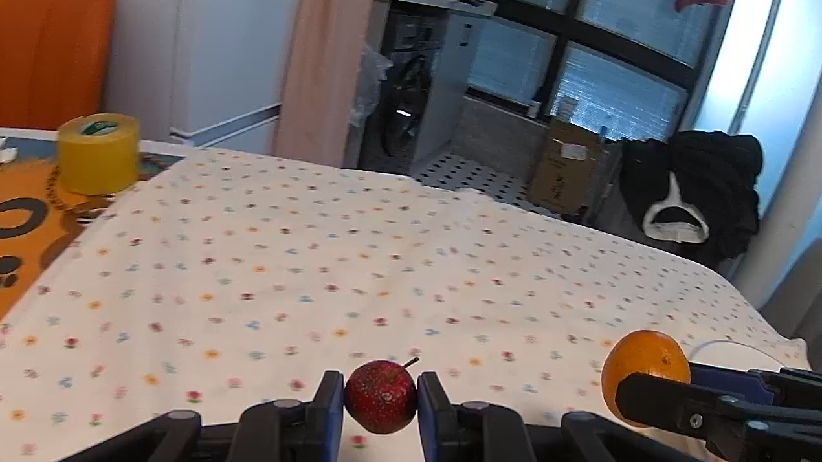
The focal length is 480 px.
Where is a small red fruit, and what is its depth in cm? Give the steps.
Location: (378, 390)
Endpoints: (380, 360), (380, 433)
Span in the image = 433 - 360 = 73 px
Real span ≈ 2.3 cm
Distance from the camera = focal length × real span / span in the image = 480 × 2.3 / 73 = 15.1 cm
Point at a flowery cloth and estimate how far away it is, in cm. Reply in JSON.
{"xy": [234, 276], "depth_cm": 31.5}
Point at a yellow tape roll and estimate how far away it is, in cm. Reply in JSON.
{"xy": [98, 147], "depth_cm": 34.8}
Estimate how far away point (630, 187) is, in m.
1.114
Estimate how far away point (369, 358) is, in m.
0.280
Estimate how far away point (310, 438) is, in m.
0.102
